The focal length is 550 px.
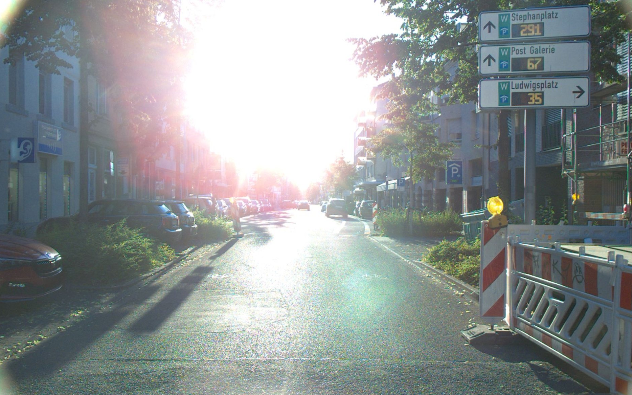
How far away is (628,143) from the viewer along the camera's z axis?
51.0 feet

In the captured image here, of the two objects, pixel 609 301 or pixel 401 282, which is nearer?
pixel 609 301

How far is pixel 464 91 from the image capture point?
511 inches

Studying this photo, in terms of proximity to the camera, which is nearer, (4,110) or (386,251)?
(386,251)

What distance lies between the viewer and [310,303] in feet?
26.4

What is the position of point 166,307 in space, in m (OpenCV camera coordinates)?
(-2.19, 1.53, 7.99)

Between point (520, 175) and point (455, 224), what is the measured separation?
4792 millimetres

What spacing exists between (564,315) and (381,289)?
4.40 m

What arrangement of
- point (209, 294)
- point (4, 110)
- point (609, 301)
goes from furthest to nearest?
1. point (4, 110)
2. point (209, 294)
3. point (609, 301)

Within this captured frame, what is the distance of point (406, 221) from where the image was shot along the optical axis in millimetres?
23386

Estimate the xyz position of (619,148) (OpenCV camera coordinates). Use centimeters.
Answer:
(872, -135, 1565)

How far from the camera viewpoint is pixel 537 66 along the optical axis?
357 inches

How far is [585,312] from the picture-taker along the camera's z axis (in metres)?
4.68

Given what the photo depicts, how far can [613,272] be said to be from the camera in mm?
4192

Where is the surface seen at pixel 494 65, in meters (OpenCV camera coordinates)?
(3.10, -2.18, 9.45)

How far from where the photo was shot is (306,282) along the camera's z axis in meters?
10.0

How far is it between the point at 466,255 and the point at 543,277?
6032 millimetres

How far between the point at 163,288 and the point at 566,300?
6802mm

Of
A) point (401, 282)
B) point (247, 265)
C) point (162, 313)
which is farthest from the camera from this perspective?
point (247, 265)

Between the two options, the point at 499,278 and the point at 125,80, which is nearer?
the point at 499,278

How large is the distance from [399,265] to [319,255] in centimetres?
255

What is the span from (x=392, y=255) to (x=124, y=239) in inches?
279

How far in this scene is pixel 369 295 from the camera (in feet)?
28.6
